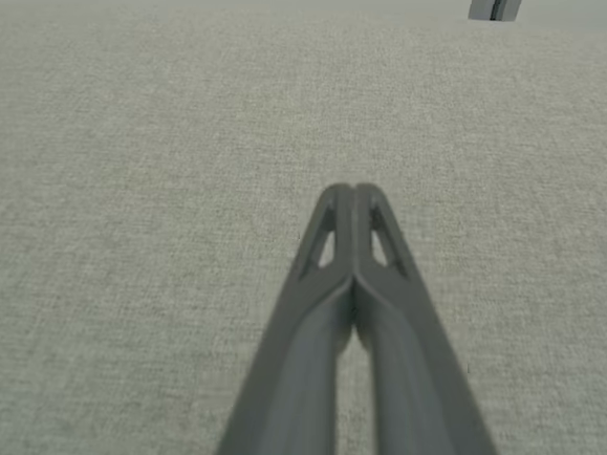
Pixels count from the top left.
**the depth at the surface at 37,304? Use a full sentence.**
Looking through the camera, the surface at 37,304 is about 19 centimetres away.

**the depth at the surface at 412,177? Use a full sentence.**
Looking through the camera, the surface at 412,177 is about 22 centimetres away.

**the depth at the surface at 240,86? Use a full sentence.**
Looking through the camera, the surface at 240,86 is about 28 centimetres away.

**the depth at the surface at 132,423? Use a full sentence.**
Looking through the camera, the surface at 132,423 is about 16 centimetres away.

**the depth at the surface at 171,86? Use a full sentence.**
Looking through the camera, the surface at 171,86 is about 28 centimetres away.

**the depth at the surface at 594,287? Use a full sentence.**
Looking through the camera, the surface at 594,287 is about 18 centimetres away.

